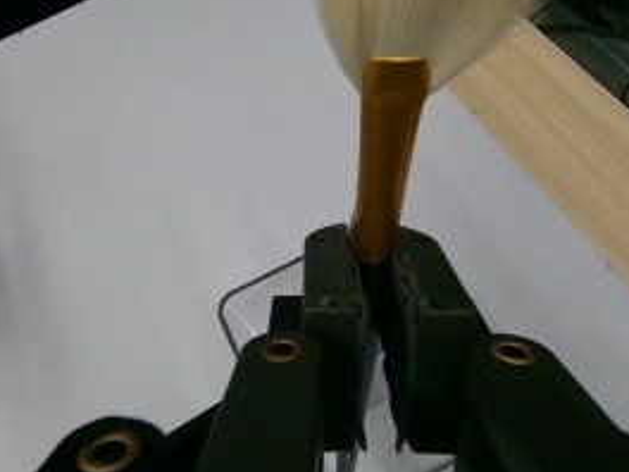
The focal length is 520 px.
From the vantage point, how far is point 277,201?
0.32 metres

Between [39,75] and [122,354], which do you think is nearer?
[122,354]

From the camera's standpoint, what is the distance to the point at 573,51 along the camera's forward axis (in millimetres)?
1256

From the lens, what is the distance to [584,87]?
1.172ft

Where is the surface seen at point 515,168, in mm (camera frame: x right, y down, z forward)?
(122, -41, 313)

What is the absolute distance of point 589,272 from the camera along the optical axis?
0.28 metres

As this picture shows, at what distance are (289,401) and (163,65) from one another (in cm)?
37.2

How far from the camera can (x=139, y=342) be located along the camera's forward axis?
0.964 feet

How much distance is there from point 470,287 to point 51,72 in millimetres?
346

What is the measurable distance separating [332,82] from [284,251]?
12.9cm

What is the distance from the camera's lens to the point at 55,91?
387 millimetres

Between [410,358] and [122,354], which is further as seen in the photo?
[122,354]

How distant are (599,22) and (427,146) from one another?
124.9cm

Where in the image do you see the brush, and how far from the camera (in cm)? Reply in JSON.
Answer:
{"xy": [389, 144], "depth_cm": 8.3}

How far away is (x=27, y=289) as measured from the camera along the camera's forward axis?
0.32m

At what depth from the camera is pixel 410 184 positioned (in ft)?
1.04

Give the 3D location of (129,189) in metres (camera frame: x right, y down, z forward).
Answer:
(-0.121, -0.031, 0.340)

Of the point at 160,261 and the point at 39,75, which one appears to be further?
the point at 39,75
